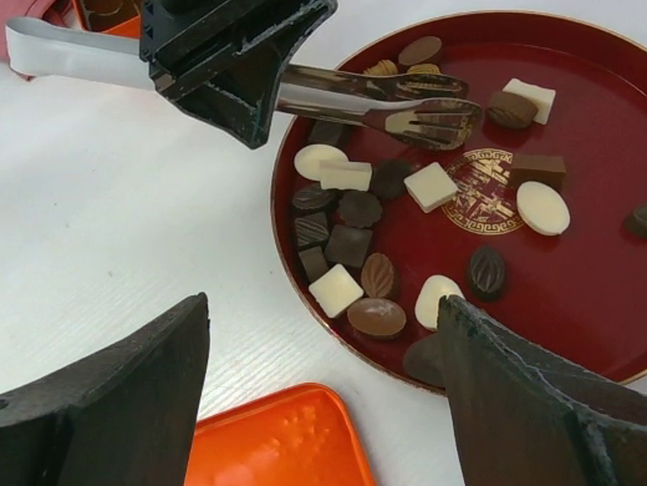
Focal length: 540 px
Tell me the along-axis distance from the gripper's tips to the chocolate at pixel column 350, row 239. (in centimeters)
around 14.7 centimeters

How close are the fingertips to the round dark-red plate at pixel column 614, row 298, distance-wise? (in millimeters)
around 253 millimeters

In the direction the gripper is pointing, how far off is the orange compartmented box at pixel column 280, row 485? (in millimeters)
around 8 millimeters

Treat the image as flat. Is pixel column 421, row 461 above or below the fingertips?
below

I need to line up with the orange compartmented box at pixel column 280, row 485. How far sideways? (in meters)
0.026 meters left

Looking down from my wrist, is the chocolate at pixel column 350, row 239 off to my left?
no

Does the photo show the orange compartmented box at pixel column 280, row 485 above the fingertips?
no

